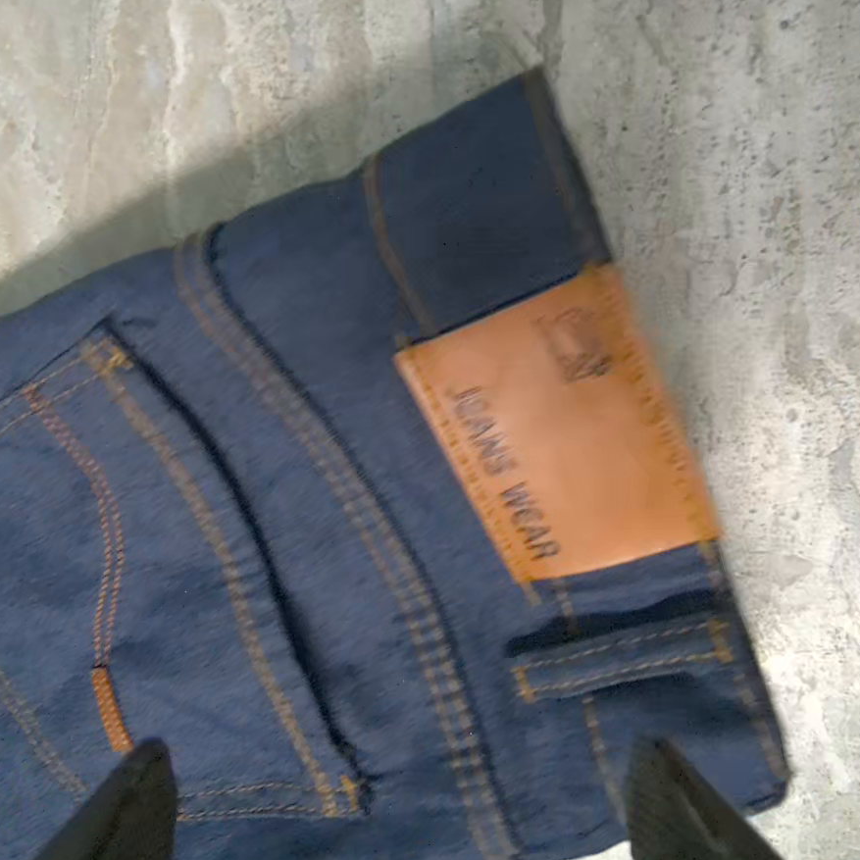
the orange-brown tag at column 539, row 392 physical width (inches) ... 2.2
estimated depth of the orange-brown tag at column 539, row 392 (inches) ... 6.5
